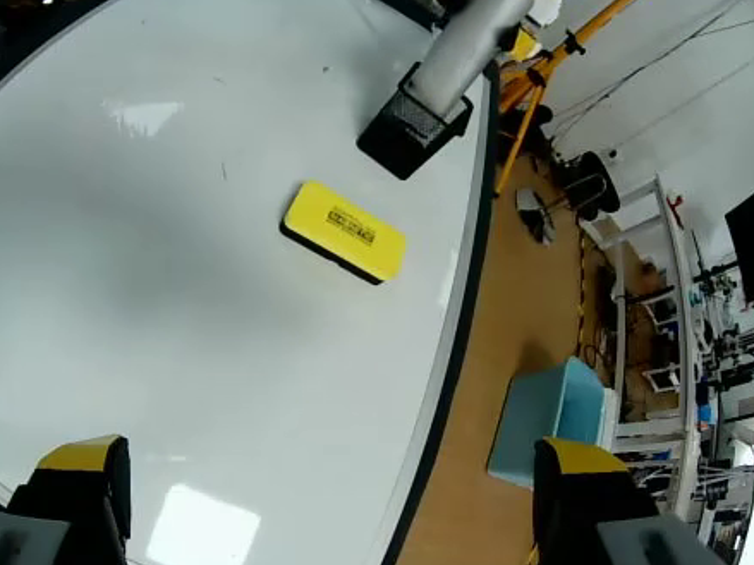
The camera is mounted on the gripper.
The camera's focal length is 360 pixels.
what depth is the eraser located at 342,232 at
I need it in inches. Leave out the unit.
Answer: 12.1
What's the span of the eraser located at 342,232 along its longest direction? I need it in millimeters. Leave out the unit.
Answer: 112
